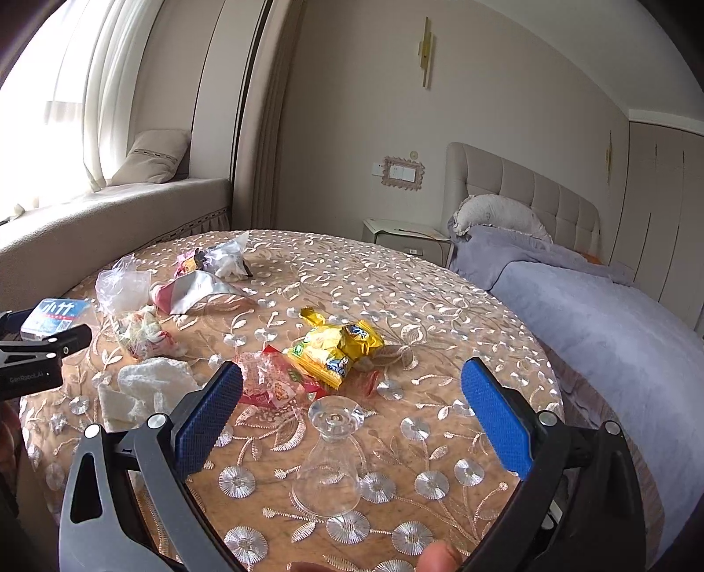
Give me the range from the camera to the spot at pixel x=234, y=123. 39.9 inches
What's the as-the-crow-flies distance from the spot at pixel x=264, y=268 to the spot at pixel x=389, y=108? 59.0 inches
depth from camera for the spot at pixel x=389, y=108 55.3 inches
